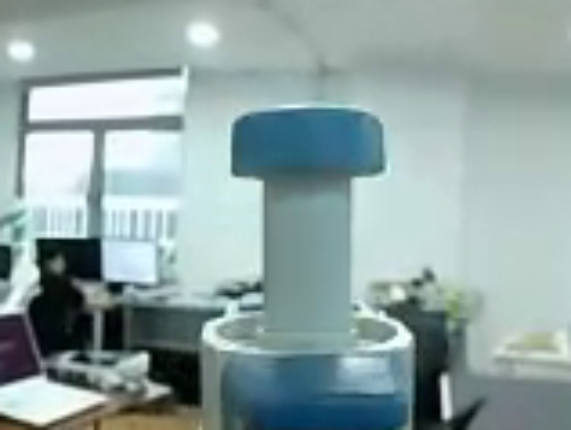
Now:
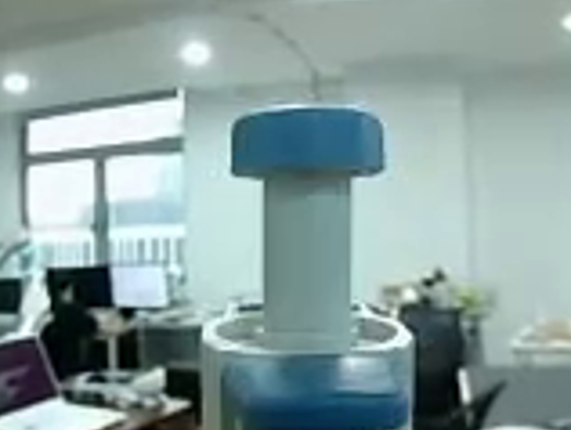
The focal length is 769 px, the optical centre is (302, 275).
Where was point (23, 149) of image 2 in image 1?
[23, 116]
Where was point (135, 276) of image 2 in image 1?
[126, 250]
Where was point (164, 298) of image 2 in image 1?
[153, 274]
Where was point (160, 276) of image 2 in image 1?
[151, 251]
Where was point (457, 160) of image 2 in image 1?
[455, 161]
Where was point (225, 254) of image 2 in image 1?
[219, 235]
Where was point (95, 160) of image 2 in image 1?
[94, 132]
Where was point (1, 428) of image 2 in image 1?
out of view
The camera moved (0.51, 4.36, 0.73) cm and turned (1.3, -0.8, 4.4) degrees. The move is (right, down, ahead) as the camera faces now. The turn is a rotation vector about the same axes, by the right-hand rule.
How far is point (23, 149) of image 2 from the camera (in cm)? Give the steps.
Same point in image 1: (23, 116)
Lens distortion: too large to triangulate
Estimated depth ≈ 617.5 cm
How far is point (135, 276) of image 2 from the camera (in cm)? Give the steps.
Same point in image 1: (126, 250)
Lens distortion: small
Without the rotation = (126, 250) rotated by (-1.3, 0.8, -4.4) degrees = (137, 281)
Disparity in y = 281 − 276 = 5 px, too small to triangulate
Estimated depth ≈ 581.0 cm
